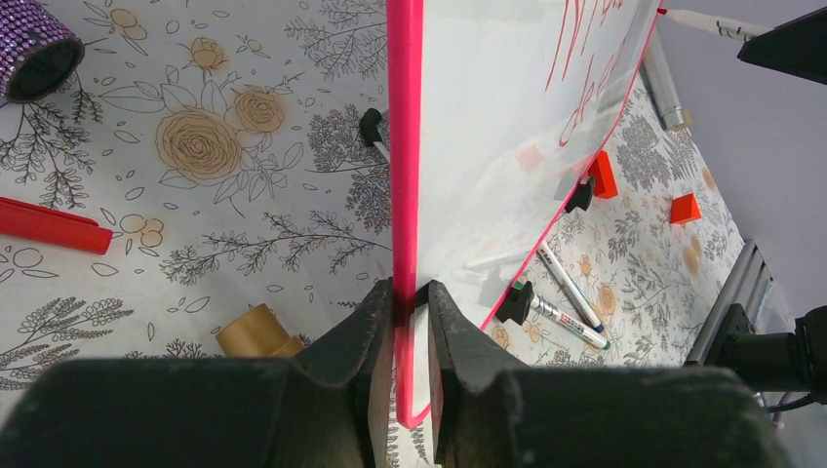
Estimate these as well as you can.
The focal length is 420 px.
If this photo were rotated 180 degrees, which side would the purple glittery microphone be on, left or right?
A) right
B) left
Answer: A)
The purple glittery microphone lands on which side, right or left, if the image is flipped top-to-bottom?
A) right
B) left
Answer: B)
